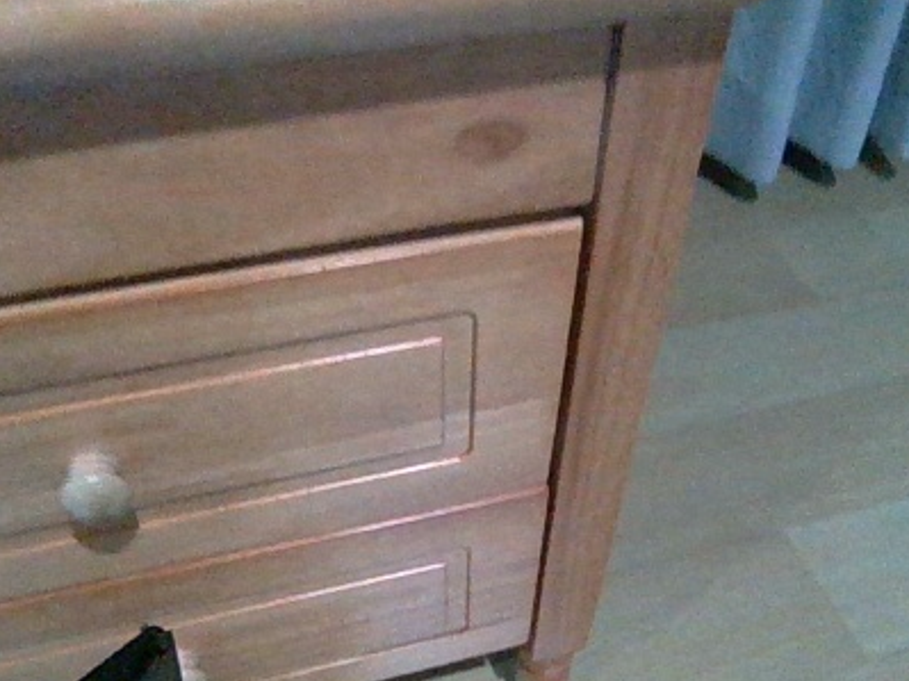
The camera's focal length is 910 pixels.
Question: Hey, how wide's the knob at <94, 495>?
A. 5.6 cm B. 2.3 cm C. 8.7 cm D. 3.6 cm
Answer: B.

